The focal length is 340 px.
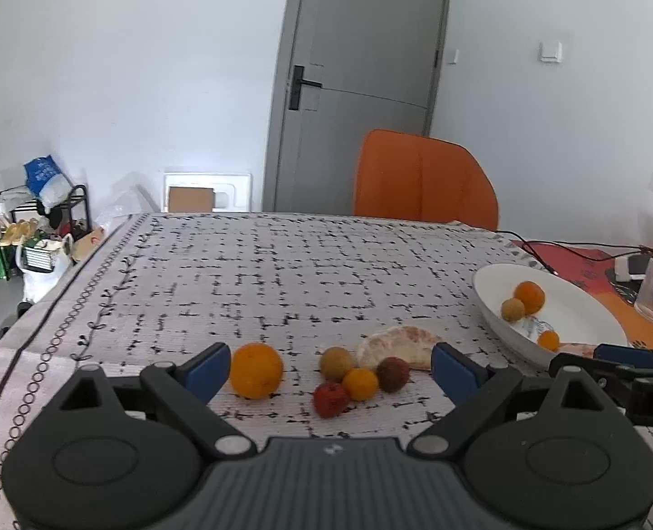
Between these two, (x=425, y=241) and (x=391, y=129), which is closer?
(x=425, y=241)

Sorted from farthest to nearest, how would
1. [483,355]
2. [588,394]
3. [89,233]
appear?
[89,233] > [483,355] > [588,394]

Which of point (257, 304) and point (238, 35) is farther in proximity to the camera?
point (238, 35)

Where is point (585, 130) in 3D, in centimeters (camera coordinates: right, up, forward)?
(83.2, 43.6, 78.1)

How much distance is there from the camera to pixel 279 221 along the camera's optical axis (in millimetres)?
523

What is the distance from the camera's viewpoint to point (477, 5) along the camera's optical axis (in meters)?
1.173

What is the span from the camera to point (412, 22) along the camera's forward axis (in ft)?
4.738

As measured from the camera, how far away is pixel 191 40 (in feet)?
4.224

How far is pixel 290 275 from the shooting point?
368 millimetres

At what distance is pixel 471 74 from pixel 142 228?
1.581m

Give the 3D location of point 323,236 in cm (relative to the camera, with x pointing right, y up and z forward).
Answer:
(-0.4, 4.1, 48.2)

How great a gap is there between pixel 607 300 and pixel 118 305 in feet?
2.359

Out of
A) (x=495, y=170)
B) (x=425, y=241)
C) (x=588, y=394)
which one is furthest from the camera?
(x=495, y=170)

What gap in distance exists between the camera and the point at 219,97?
1.461m

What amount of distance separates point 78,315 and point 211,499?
0.293m

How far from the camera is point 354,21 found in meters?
1.397

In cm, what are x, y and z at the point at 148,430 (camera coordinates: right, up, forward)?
(-3.8, -3.5, 5.8)

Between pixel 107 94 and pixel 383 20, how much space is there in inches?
58.39

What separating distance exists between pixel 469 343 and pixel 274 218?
14.15 inches

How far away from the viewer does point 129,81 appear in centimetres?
129.7

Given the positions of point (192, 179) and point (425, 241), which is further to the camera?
point (192, 179)

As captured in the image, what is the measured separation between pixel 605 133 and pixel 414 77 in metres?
1.152

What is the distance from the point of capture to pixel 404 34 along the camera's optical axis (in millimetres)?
1471
